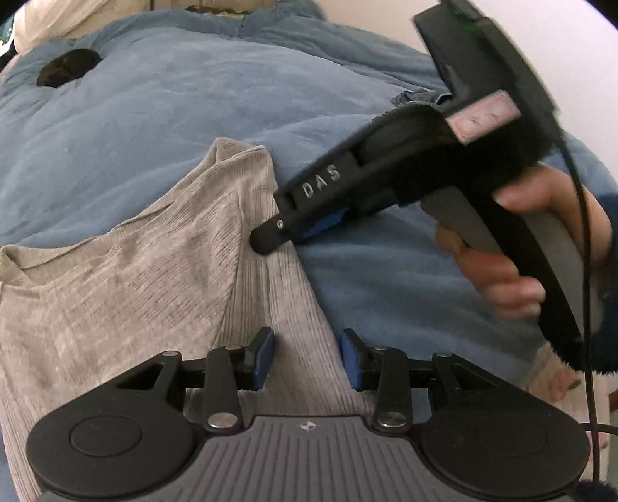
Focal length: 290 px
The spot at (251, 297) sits 15.3cm from the camera.
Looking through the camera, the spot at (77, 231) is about 18.2cm away.
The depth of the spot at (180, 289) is 15.1cm.
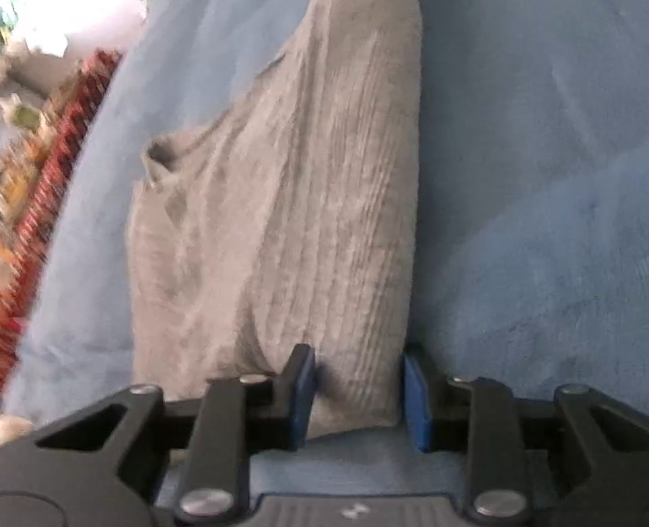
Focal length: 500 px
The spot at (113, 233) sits 35.5cm from the camera.
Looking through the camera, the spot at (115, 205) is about 37.4cm away.
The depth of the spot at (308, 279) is 13.7cm.
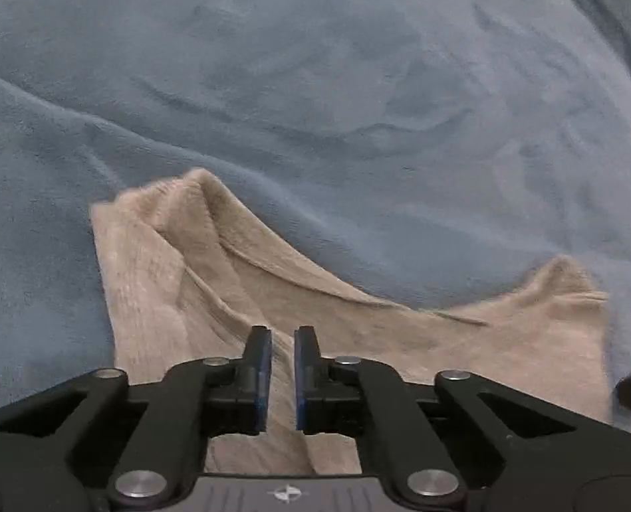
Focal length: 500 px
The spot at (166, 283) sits 17.9cm from the camera.
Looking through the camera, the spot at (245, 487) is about 6.3cm away.
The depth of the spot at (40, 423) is 7.3cm.
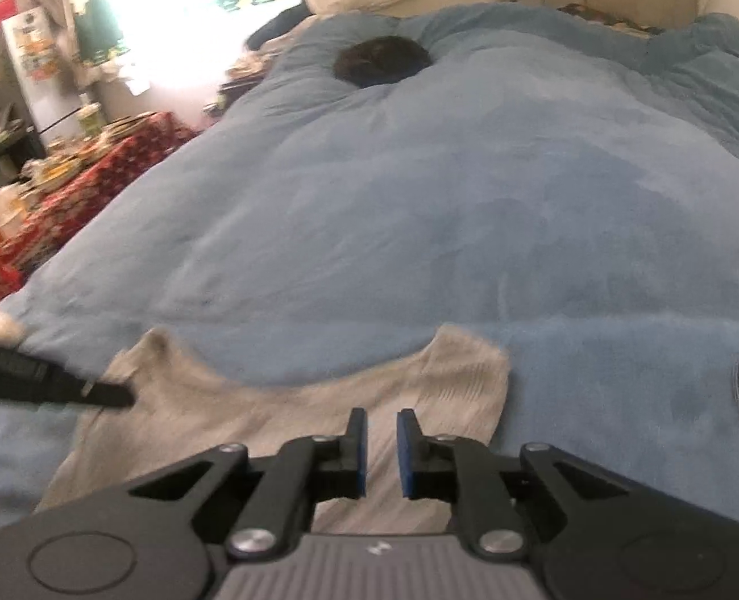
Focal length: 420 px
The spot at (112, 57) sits 205.2cm from the camera.
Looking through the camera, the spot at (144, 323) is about 32.4cm away.
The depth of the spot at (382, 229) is 32.2cm.
